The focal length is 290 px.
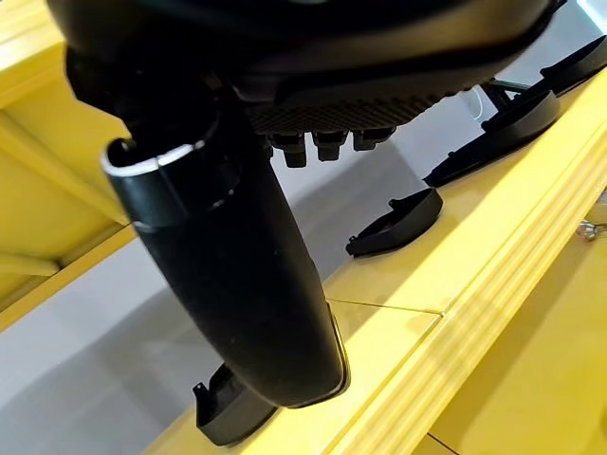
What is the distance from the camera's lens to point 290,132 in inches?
2.93

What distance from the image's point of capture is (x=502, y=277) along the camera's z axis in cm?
28.7

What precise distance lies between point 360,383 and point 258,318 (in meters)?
0.236

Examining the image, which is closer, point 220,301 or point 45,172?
point 220,301

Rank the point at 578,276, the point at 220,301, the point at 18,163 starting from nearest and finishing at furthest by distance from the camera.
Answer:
the point at 220,301, the point at 18,163, the point at 578,276

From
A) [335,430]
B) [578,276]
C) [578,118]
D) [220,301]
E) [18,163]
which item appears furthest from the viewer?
[578,276]

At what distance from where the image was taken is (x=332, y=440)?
0.740ft

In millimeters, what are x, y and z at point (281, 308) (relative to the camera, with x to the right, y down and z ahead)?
(-5, 16, 66)

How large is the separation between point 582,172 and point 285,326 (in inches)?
17.98

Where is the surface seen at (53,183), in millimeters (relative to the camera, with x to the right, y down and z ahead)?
(-325, -72, 375)

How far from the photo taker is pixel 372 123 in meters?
0.069

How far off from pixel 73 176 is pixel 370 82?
0.458 m

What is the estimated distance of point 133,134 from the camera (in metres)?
0.053

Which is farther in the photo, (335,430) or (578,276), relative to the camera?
(578,276)

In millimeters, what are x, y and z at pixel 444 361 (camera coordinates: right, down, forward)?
(126, 109, 255)

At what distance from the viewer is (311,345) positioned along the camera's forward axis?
0.075m

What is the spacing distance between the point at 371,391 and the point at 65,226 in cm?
53.9

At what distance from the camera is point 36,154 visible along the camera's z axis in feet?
1.000

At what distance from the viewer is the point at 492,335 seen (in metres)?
0.270

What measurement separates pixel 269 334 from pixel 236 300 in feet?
0.043

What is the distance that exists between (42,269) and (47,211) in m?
0.166

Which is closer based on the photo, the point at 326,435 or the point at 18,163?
the point at 326,435

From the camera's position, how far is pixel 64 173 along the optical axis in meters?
0.361
